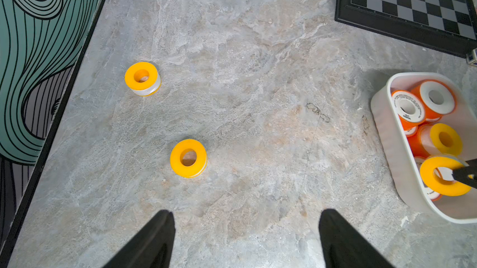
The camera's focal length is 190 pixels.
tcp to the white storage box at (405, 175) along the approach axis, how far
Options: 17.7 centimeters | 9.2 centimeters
17.7 centimeters
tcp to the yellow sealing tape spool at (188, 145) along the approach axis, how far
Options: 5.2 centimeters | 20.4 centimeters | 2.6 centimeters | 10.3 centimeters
20.4 centimeters
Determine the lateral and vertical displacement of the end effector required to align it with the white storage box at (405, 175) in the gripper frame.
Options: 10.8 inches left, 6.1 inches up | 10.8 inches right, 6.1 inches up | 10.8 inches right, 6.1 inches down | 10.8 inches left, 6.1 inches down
10.8 inches right, 6.1 inches down
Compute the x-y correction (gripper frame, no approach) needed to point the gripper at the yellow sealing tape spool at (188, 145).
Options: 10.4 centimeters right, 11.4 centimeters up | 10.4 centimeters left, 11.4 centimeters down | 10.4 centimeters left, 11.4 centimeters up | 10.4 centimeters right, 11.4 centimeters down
10.4 centimeters left, 11.4 centimeters down
